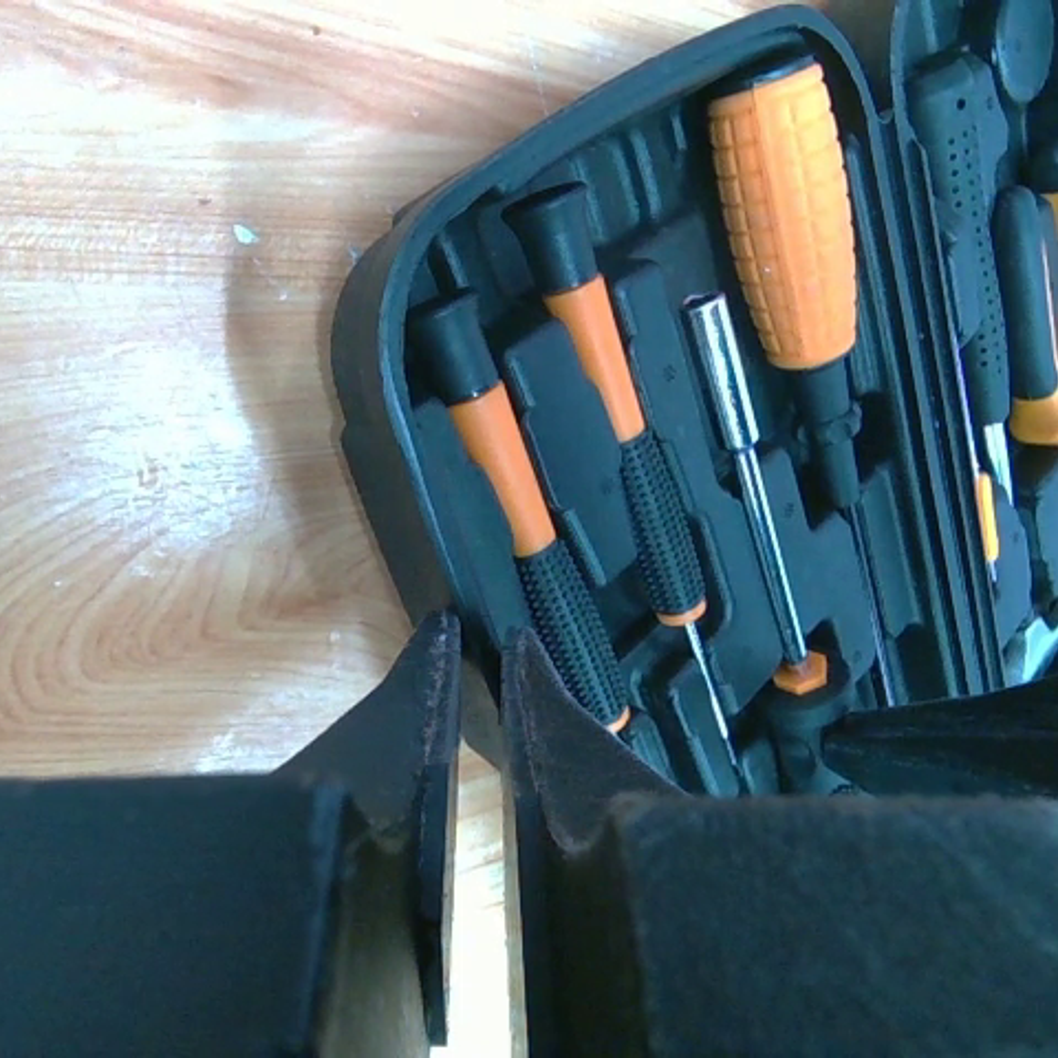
width of the thick orange handle at (776, 153)?
a: 2.0 inches
b: 1.0 inches
c: 3.9 inches

b

Need the closer of the black ribbed handle at (671, 571) and the steel-shafted screwdriver at (547, 221) to the camera.
a: the black ribbed handle
b: the steel-shafted screwdriver

b

how far is the large orange-handled screwdriver at (444, 329) from the steel-shafted screwdriver at (547, 221) in real life
a: 1.1 inches
b: 0.6 inches

a

length the thick orange handle at (776, 153) please
a: 4.4 inches
b: 2.3 inches

b

Along the viewing direction, how far away is the large orange-handled screwdriver at (444, 329)?
a: 2.9 inches
b: 1.6 inches
c: 5.3 inches

c

